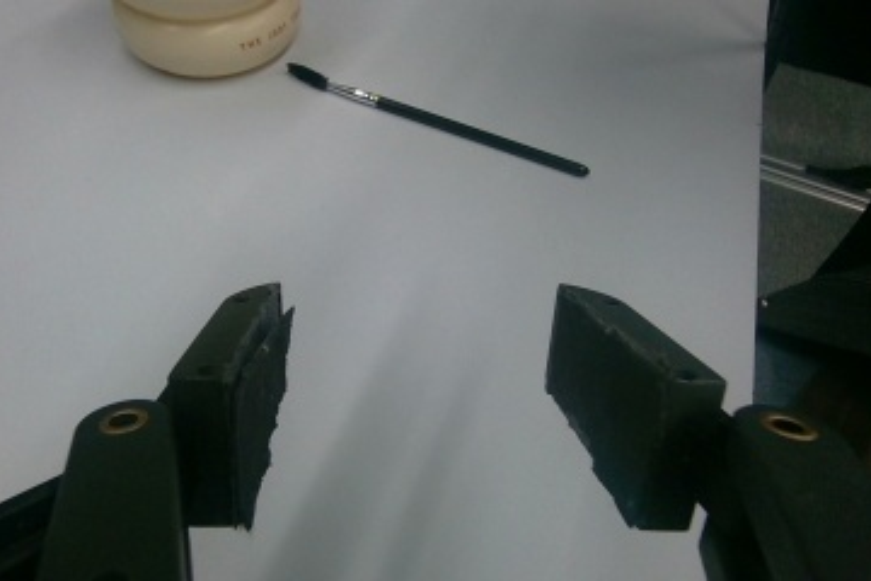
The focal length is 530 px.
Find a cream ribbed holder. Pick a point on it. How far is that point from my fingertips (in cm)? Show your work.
Where the fingertips would meet: pixel (420, 320), depth ~ 11.2 cm
Cream ribbed holder: pixel (197, 37), depth ~ 26.2 cm
Ahead = object depth - fingertip depth = 26.2 - 11.2 = 15.0 cm
Right of the fingertips ~ -9.8 cm
Down from the fingertips ~ -13.3 cm
Straight-line distance = sqrt(ahead**2 + right**2 + down**2) = sqrt(15.0**2 + (-9.8)**2 + (-13.3)**2) = 22.3 cm
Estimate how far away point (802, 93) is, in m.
1.281
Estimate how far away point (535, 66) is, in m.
0.305
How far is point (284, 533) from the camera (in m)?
0.165
